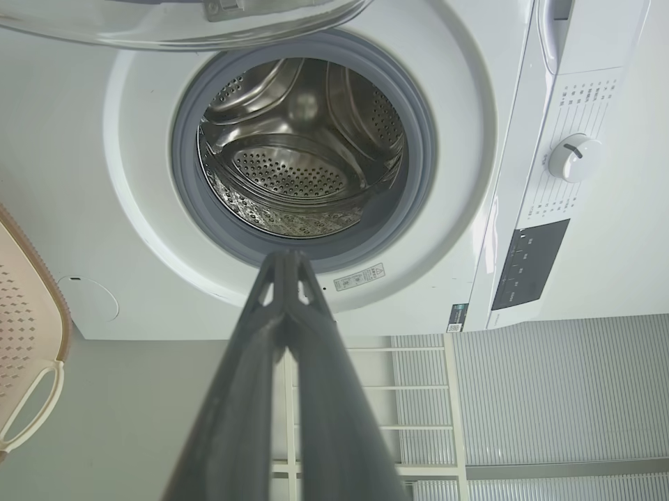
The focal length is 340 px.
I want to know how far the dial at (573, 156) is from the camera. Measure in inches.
about 17.0 in
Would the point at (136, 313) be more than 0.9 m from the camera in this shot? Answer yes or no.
no
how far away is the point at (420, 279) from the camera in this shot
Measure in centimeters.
about 54.3 cm
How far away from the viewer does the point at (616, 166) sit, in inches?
about 19.1 in
